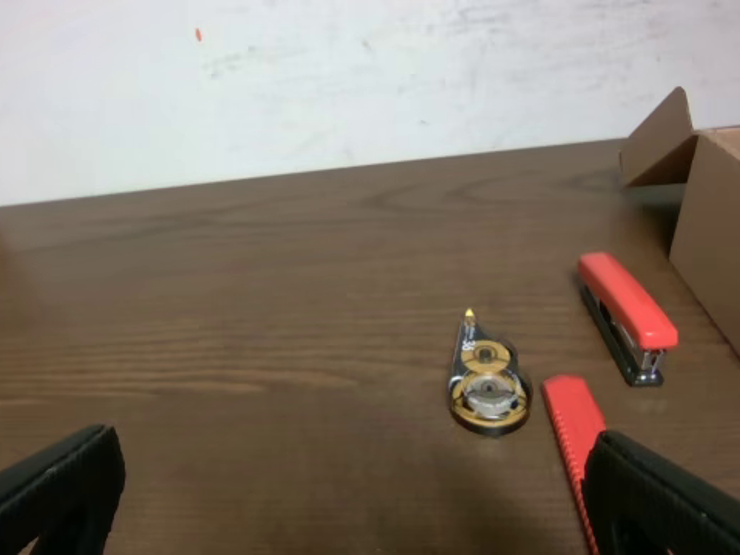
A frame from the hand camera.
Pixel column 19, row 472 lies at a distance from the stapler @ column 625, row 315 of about two hundred ninety-one millimetres.
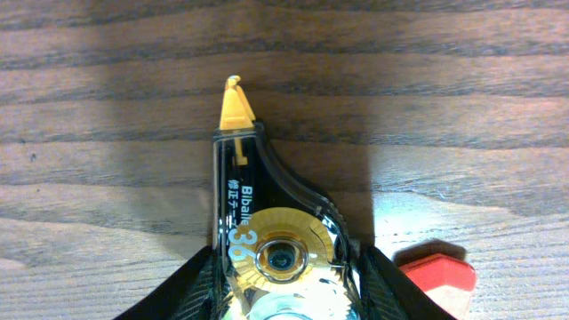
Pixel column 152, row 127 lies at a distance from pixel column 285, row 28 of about forty-four millimetres.
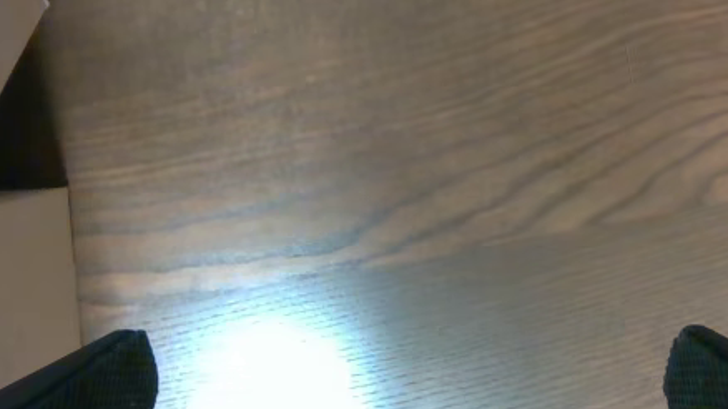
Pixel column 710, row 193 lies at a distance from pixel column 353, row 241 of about two hundred thirty-three millimetres.
